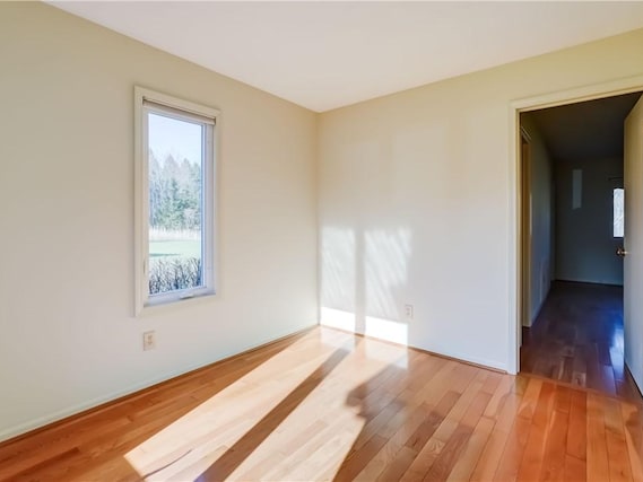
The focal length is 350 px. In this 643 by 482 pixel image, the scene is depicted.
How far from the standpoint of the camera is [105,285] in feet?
7.39

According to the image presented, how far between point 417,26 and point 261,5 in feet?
3.09

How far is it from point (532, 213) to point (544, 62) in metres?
2.03

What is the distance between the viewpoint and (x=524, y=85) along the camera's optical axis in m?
2.60

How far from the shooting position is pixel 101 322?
224cm

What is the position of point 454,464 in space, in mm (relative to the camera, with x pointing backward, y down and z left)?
(-1697, 1076, -642)

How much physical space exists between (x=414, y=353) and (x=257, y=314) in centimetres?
145

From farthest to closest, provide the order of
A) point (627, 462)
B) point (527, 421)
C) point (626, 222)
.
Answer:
point (626, 222), point (527, 421), point (627, 462)

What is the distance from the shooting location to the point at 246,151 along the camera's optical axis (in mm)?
3121

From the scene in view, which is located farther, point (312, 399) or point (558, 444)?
point (312, 399)

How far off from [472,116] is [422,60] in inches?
24.6

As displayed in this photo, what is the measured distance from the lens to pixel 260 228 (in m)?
3.26

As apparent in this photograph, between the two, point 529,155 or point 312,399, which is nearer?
point 312,399

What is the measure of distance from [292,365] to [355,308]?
1036 millimetres

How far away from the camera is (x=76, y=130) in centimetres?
210

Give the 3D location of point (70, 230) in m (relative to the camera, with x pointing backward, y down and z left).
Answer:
(-2.09, -0.06, 1.48)

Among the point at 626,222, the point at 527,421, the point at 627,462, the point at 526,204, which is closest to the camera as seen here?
the point at 627,462

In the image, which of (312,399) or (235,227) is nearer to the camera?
(312,399)

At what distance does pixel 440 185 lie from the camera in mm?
3032

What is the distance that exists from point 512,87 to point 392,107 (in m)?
1.01

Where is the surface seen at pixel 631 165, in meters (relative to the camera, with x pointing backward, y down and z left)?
(-2.65, -0.57, -2.34)

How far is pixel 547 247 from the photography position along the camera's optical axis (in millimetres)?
5401

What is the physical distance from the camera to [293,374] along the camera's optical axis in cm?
271
